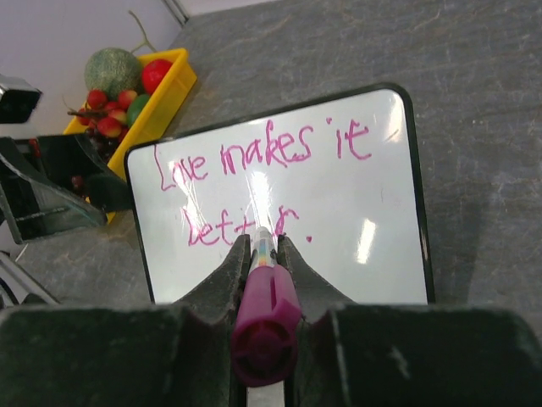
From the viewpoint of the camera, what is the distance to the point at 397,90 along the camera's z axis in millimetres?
246

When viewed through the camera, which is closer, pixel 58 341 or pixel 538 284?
pixel 58 341

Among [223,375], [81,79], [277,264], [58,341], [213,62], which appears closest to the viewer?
[58,341]

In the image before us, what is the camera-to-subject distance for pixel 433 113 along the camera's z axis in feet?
1.267

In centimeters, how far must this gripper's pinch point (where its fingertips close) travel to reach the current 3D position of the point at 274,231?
15.2

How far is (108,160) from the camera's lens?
0.598 meters

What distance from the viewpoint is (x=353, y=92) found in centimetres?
25.8

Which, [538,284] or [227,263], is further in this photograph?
[538,284]

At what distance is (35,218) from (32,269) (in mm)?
387

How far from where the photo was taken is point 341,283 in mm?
281

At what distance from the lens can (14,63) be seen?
64.0 cm

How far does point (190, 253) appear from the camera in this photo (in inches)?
13.67

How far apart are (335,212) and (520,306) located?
16.6 centimetres

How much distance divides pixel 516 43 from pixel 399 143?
0.887 ft

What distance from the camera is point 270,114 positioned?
0.290m

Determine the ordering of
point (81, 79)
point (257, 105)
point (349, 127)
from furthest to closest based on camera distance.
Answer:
point (81, 79)
point (257, 105)
point (349, 127)

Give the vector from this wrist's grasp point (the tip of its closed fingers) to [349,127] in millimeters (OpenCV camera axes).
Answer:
(65, -79, 113)

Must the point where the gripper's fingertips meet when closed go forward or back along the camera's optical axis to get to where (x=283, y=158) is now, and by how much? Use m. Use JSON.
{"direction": "forward", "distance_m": 0.139}

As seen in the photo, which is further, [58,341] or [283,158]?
[283,158]

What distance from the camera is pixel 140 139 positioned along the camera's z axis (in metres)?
0.580

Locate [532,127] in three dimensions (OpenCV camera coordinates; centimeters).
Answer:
(26.3, -7.6, 32.7)

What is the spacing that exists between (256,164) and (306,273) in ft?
0.685

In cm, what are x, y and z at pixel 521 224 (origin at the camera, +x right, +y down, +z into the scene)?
(22.4, 1.8, 29.1)

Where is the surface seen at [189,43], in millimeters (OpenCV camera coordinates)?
(-189, -378, 776)

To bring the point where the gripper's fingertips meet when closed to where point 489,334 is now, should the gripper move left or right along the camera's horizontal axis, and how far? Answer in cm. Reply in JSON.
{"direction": "right", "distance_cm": 2.4}

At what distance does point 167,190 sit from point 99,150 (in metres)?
0.332

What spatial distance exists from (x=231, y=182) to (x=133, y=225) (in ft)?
0.972
